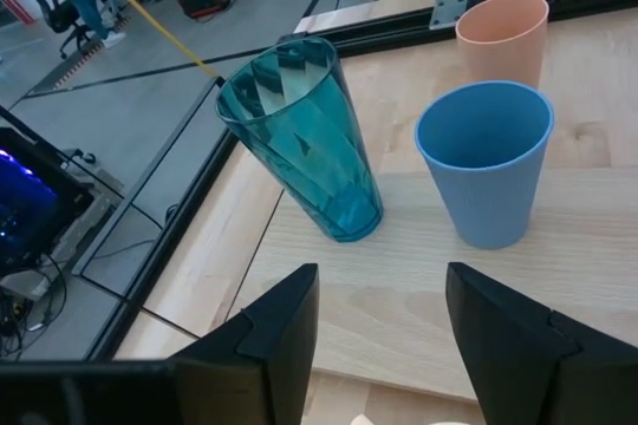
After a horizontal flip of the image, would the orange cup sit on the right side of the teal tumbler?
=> No.
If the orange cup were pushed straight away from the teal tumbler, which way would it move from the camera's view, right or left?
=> Right.
